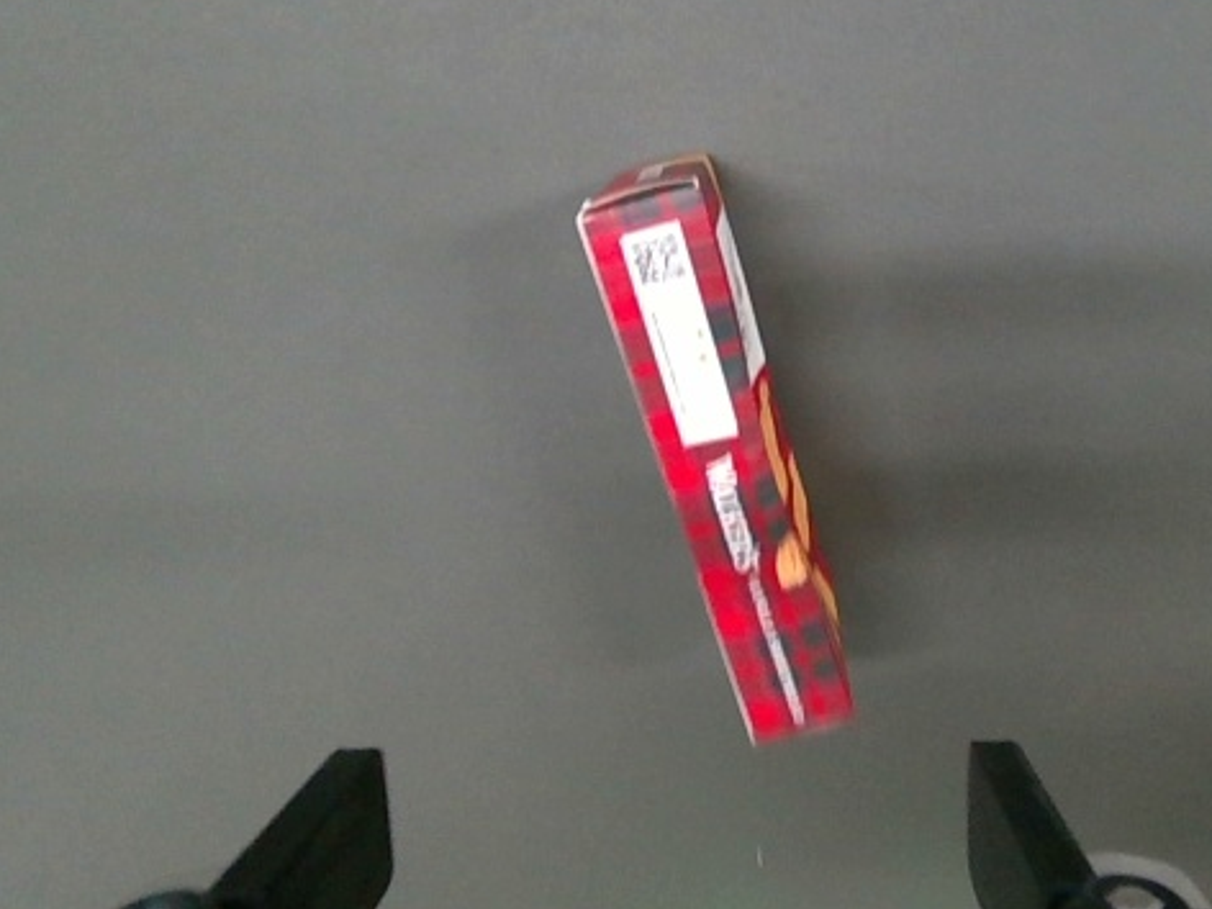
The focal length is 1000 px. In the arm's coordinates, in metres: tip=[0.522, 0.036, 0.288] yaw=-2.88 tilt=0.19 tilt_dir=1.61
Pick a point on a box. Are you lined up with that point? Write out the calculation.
Box: at (653, 232)
Spot straight below the gripper: (728, 393)
Gap right in the image ~ -0.024 m
Gap up in the image ~ 0.055 m
Image right, in the arm's axes = (cos(yaw), sin(yaw)) = (cos(-2.88), sin(-2.88)) = (-0.966, -0.259)
Image up, in the arm's axes = (-sin(yaw), cos(yaw)) = (0.259, -0.966)
Move = gap right * image right + gap up * image up = -0.024 * (-0.966, -0.259) + 0.055 * (0.259, -0.966) = (0.037, -0.047) m
Target = tip + move = (0.522, 0.036) + (0.037, -0.047) = (0.559, -0.011) m
Distance to move = sqrt(0.037**2 + (-0.047)**2) = 0.060 m
Lined up (within 0.02 m)? 0.060 >= 0.02, so no
